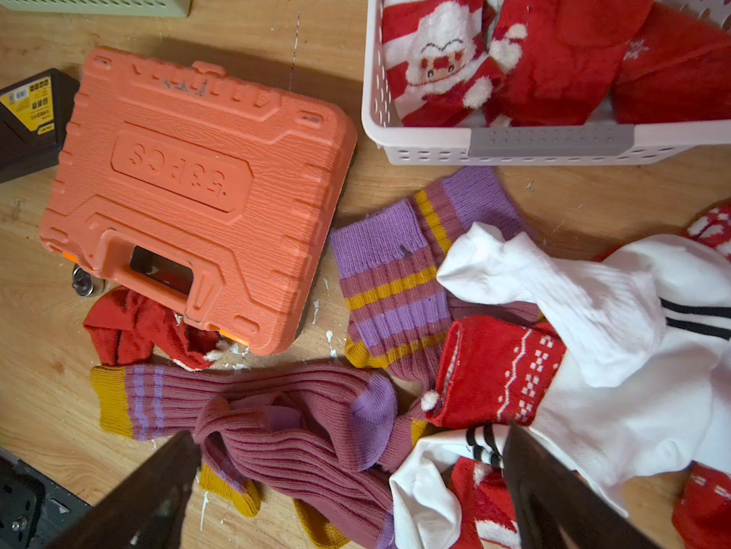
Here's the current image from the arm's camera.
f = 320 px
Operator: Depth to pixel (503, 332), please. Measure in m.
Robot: 0.237 m.
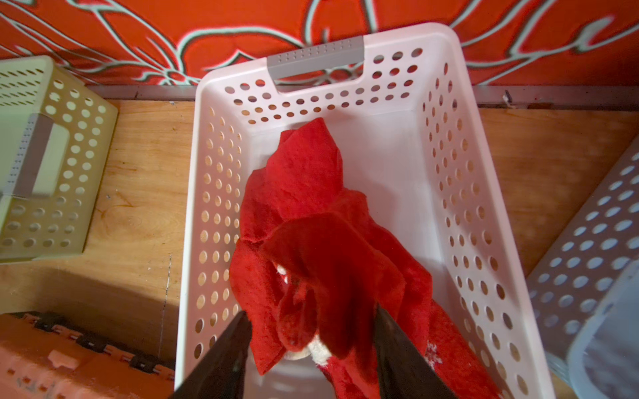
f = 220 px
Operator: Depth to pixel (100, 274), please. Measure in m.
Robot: 0.271 m.
